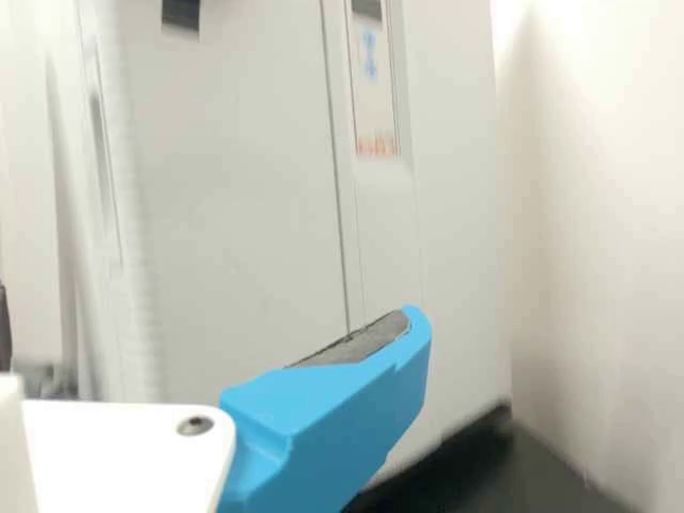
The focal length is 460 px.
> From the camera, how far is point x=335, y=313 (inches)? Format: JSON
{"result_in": 9.8}
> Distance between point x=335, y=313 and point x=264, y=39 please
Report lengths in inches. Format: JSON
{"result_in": 5.5}
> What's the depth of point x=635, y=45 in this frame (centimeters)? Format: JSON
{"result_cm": 29.9}
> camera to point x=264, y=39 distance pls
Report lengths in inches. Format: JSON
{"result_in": 8.7}
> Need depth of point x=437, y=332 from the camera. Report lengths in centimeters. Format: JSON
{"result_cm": 29.4}
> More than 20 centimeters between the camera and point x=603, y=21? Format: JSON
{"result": true}
